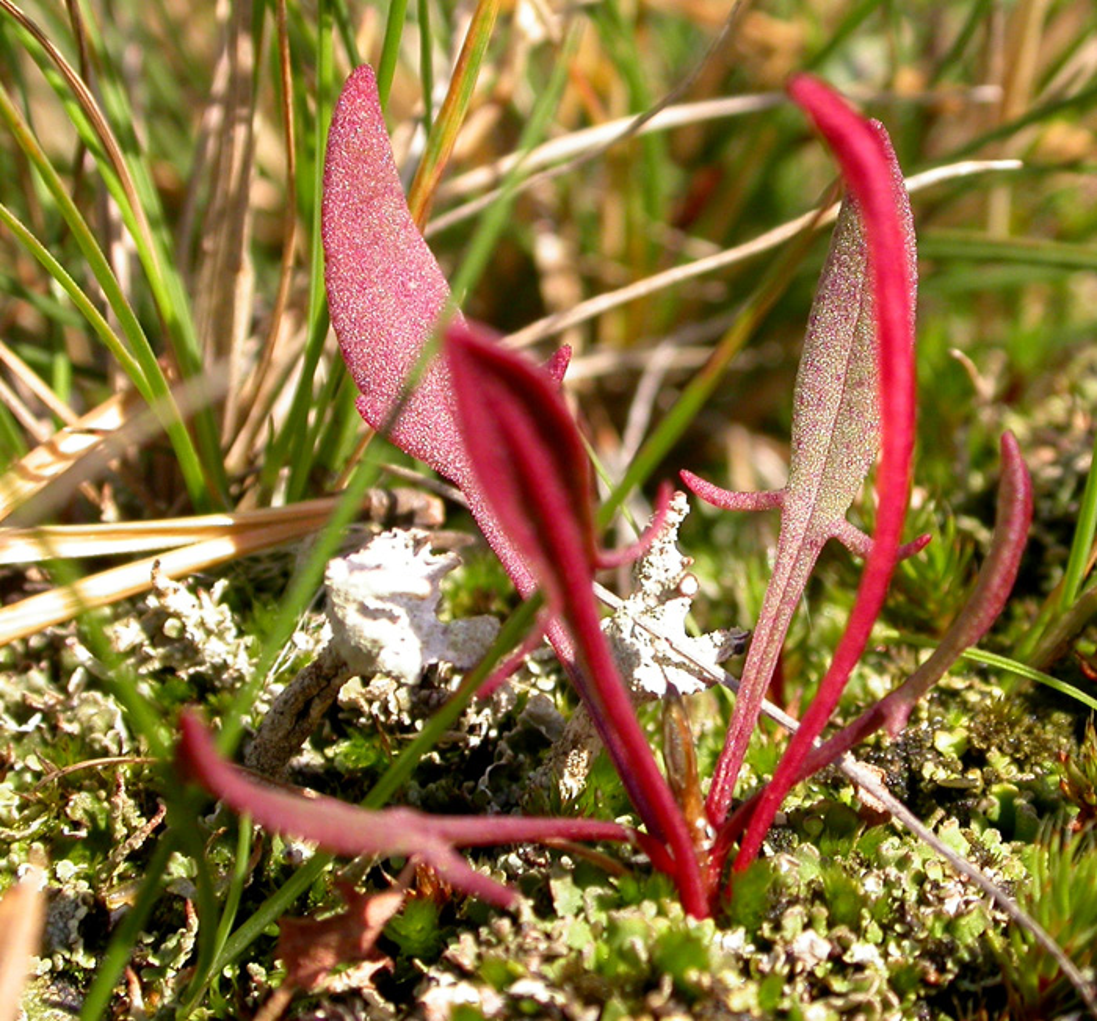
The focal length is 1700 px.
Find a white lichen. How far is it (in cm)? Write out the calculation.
Location: (665, 619)
Edge pixels: (665, 692), (674, 495)
Size in the image = √((674 - 665)² + (692 - 495)²) = 197 px
Physical size ≈ 1.0 cm
Distance from the camera = focal length × physical size / size in the image = 1700 × 1.0 / 197 = 8.6 cm
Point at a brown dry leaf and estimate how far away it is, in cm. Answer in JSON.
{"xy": [336, 937], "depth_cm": 8.0}
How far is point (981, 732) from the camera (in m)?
0.10
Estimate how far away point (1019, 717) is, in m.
0.10
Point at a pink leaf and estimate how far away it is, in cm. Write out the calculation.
Location: (892, 389)
Edge pixels: (742, 865), (879, 132)
Size in the image = √((879 - 742)² + (865 - 132)²) = 746 px
Physical size ≈ 3.3 cm
Distance from the camera = focal length × physical size / size in the image = 1700 × 3.3 / 746 = 7.5 cm
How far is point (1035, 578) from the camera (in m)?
0.11
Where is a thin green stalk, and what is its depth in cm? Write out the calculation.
Location: (381, 785)
Edge pixels: (190, 1007), (538, 600)
Size in the image = √((538 - 190)² + (1007 - 600)²) = 535 px
Physical size ≈ 2.4 cm
Distance from the camera = focal length × physical size / size in the image = 1700 × 2.4 / 535 = 7.6 cm
